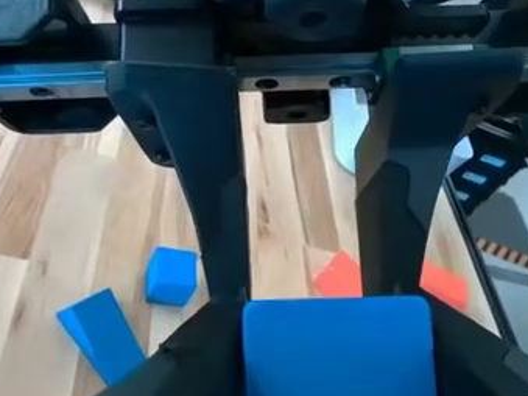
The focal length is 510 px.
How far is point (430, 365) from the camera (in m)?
0.080
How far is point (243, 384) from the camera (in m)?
0.081
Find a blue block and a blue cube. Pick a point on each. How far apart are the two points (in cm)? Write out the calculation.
Blue block: at (338, 351), depth ≈ 8.0 cm
Blue cube: at (168, 286), depth ≈ 35.3 cm
Gap in the image plane ≈ 8.9 cm
Depth gap = 35.3 − 8.0 = 27.3 cm
Straight-line distance = √(gap in the image plane² + depth gap²) = √(8.9² + 27.3²) = 28.7 cm
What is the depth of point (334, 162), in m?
0.582
